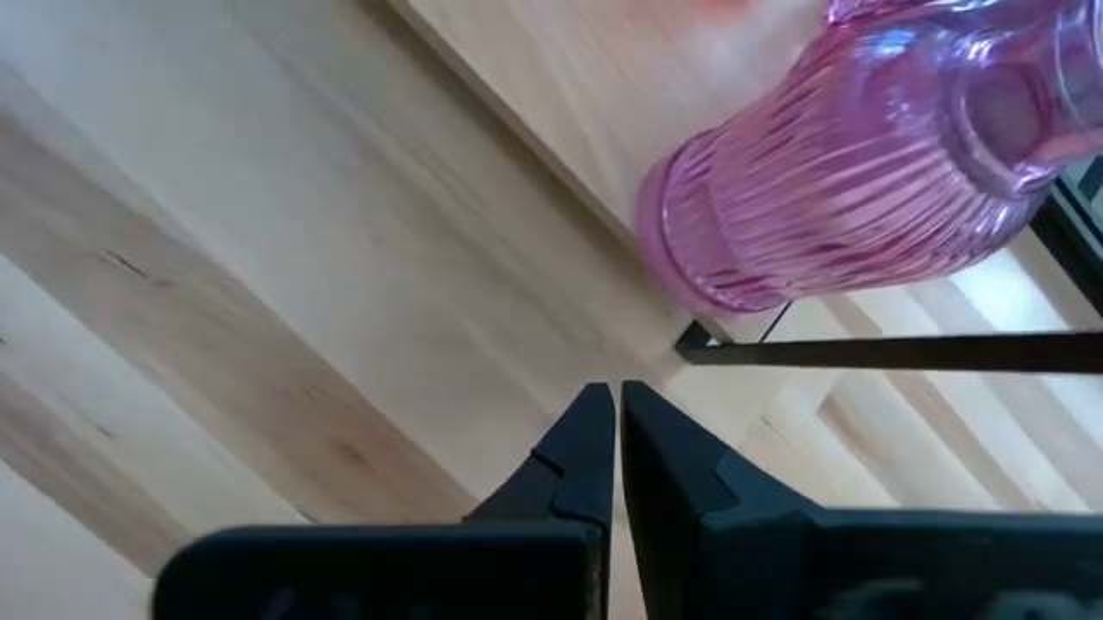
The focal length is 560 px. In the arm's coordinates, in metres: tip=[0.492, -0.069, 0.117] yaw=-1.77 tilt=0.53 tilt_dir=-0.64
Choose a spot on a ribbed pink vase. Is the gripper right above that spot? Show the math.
Ribbed pink vase: pixel (828, 173)
Where the gripper would land: (517, 390)
Gap right in the image ≈ 0.053 m
Gap up in the image ≈ 0.054 m
Image right, in the arm's axes = (cos(yaw), sin(yaw)) = (cos(-1.77), sin(-1.77)) = (-0.198, -0.980)
Image up, in the arm's axes = (-sin(yaw), cos(yaw)) = (0.980, -0.198)
Move = gap right * image right + gap up * image up = 0.053 * (-0.198, -0.980) + 0.054 * (0.980, -0.198) = (0.042, -0.063) m
Goal = tip + move = (0.492, -0.069) + (0.042, -0.063) = (0.534, -0.132) m
Distance to move = sqrt(0.042^2 + (-0.063)^2) = 0.076 m
Lined up (within 0.02 m)? 0.076 >= 0.02, so no
